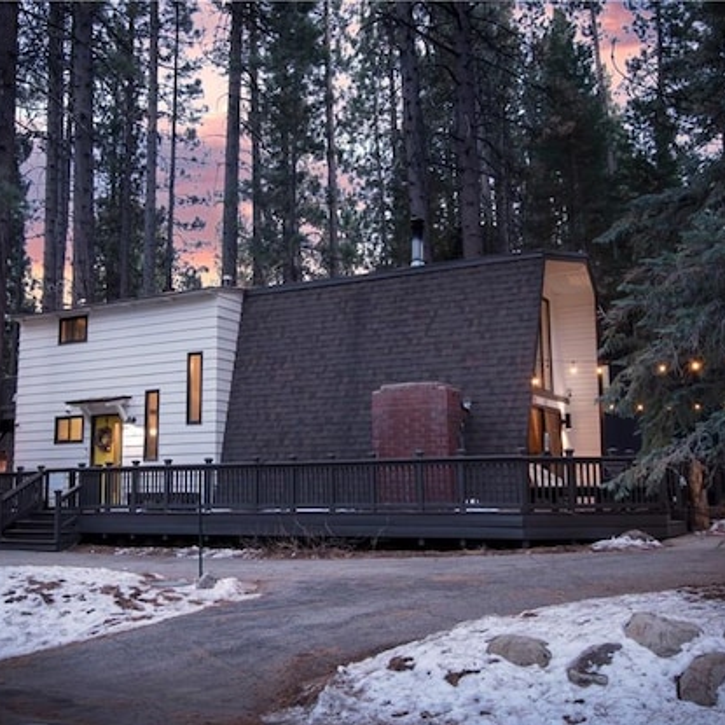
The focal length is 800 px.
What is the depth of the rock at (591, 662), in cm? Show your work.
Opposite edges: (569, 680), (620, 644)
True span ≈ 39.9 cm
Span in pixels = √((620 − 569)² + (680 − 644)²) = 62 px
Depth = focal length × true span / span in pixels = 800 × 39.9 / 62 = 514.8 cm
